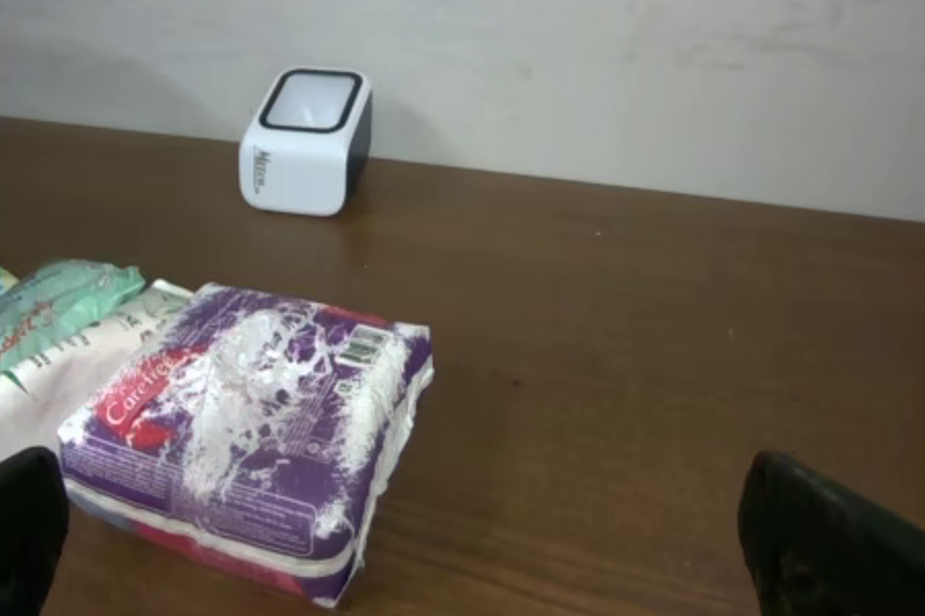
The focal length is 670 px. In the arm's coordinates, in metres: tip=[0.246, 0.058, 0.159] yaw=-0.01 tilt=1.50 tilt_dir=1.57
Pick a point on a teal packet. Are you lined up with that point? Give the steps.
Teal packet: pixel (73, 293)
Where the gripper would land if lowered straight down: below the picture
Offset right in the picture ≈ -0.178 m
Offset up in the picture ≈ 0.239 m
Picture right, in the arm's axes = (cos(yaw), sin(yaw)) = (cos(-0.01), sin(-0.01)) = (1.000, -0.010)
Picture up, in the arm's axes = (-sin(yaw), cos(yaw)) = (0.010, 1.000)
Move = offset right * picture right + offset up * picture up = -0.178 * (1.000, -0.010) + 0.239 * (0.010, 1.000) = (-0.176, 0.241) m
New position = tip + move = (0.246, 0.058) + (-0.176, 0.241) = (0.070, 0.299) m
Distance to move = sqrt((-0.176)^2 + 0.241^2) = 0.298 m
Lined up (within 0.02 m)? 0.298 >= 0.02, so no
